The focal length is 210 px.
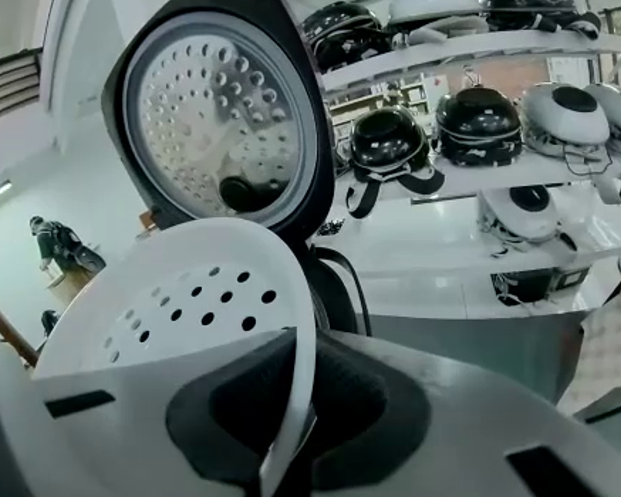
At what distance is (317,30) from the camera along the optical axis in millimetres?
473

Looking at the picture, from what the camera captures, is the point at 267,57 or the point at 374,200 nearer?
the point at 267,57

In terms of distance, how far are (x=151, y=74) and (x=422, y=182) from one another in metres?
0.693

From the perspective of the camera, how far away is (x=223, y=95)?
0.141 metres

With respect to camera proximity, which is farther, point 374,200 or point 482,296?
point 482,296

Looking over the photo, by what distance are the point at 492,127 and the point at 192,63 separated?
83.8 cm

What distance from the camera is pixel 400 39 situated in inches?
15.96

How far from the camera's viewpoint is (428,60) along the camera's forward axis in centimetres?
43.1

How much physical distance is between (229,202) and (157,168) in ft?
0.382

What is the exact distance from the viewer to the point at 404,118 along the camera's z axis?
2.413 ft

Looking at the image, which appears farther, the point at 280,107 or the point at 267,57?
the point at 280,107

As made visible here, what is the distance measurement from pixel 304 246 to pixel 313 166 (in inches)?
3.50

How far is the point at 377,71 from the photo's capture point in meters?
0.503

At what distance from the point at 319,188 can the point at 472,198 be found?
1.472 metres

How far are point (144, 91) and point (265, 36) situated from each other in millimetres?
156

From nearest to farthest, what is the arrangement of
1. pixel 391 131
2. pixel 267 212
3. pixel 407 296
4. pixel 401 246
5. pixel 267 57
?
1. pixel 267 57
2. pixel 267 212
3. pixel 391 131
4. pixel 401 246
5. pixel 407 296

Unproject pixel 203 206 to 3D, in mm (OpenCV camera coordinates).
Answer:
(-132, -50, 246)

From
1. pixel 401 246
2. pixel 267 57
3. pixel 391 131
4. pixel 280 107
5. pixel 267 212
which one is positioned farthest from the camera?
pixel 401 246

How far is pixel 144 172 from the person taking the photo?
233 millimetres

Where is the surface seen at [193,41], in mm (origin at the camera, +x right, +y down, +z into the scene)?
(-98, -172, 119)

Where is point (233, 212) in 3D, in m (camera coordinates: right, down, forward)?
(-0.093, -0.043, 0.249)

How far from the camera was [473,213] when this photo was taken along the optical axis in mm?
1078

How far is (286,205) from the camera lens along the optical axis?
0.739ft
